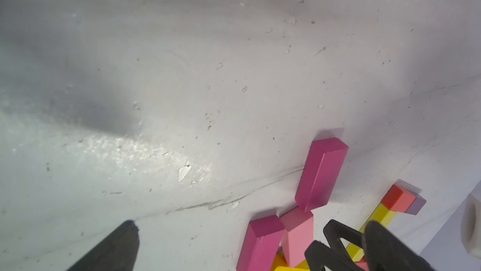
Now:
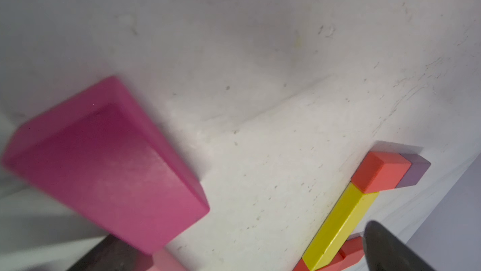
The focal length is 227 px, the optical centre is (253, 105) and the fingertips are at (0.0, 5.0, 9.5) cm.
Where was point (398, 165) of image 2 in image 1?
[409, 196]
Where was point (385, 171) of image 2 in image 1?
[402, 198]
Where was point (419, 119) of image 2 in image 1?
[421, 169]
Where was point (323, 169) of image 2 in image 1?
[371, 190]
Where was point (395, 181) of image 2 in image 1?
[406, 207]
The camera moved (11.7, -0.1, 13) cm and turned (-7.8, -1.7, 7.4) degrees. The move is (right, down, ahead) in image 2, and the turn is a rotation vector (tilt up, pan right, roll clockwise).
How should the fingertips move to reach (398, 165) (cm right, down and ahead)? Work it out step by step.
In image 1: (409, 196)
Lens distortion: small, but non-square pixels can throw off triangulation
Estimated depth ≈ 18.8 cm
Right of the camera ≈ 12.1 cm
Down from the camera ≈ 4.7 cm
Offset = (right, down, depth) - fingertips = (12.1, 4.7, 18.8) - (0.0, 5.0, 9.5) = (12.1, -0.3, 9.3) cm
Is that point where the fingertips would close? no
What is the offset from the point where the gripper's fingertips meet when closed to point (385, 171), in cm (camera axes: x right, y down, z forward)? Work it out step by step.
In image 1: (402, 198)
Lens distortion: small, but non-square pixels can throw off triangulation
Estimated depth ≈ 17.9 cm
Right of the camera ≈ 10.5 cm
Down from the camera ≈ 4.9 cm
Offset = (right, down, depth) - fingertips = (10.5, 4.9, 17.9) - (0.0, 5.0, 9.5) = (10.5, -0.1, 8.4) cm
Is that point where the fingertips would close? no
